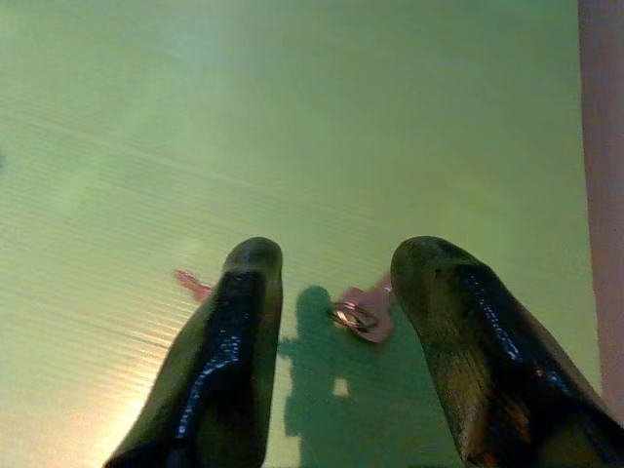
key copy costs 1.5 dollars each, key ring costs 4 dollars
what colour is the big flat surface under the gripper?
the surface is a light green.
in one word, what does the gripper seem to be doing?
grasping
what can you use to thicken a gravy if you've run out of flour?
cornstarch mixed with cold water
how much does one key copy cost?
one key copy costs 1.5 dollars.
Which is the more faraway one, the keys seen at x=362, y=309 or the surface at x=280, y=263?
keys seen at x=362, y=309
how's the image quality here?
a bit blurry and grainy
